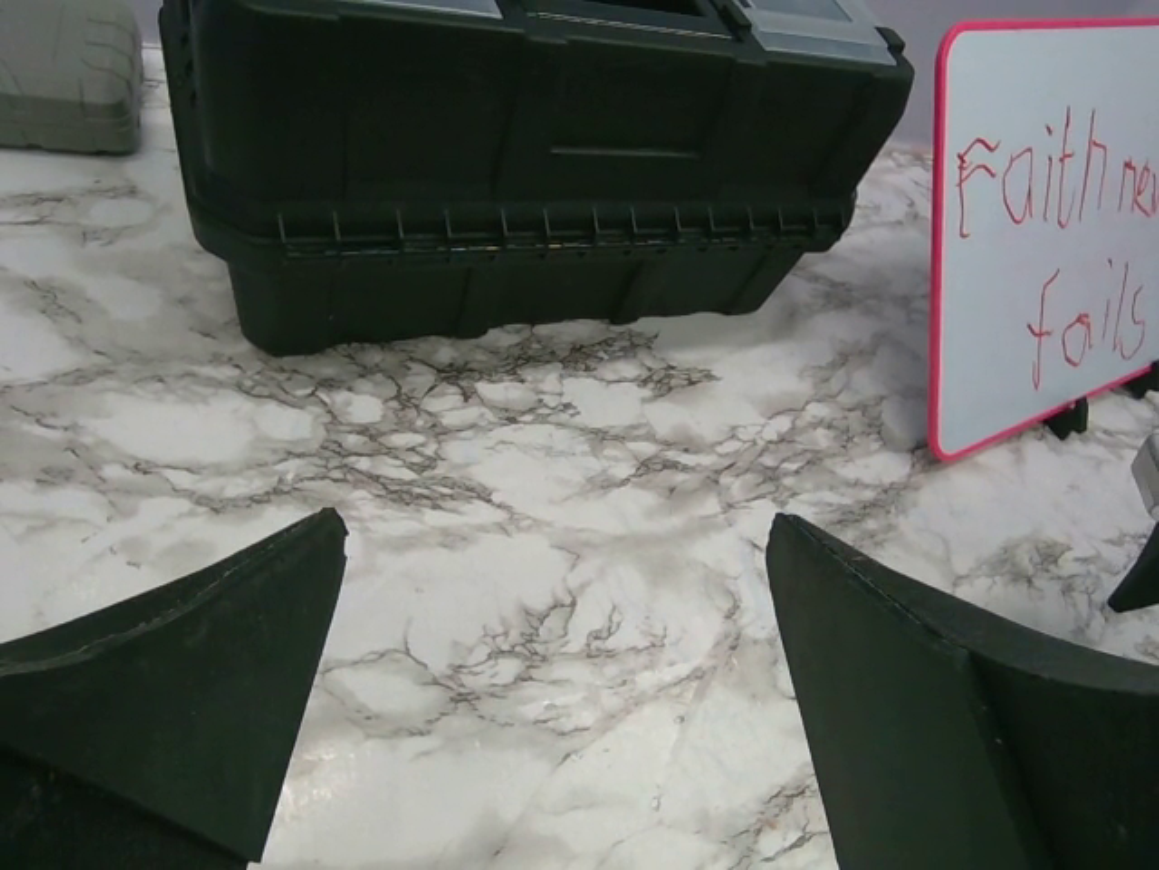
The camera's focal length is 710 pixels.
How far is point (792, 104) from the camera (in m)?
0.40
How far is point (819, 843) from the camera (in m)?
0.37
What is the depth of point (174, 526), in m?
0.36
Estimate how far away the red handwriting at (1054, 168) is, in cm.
53.4
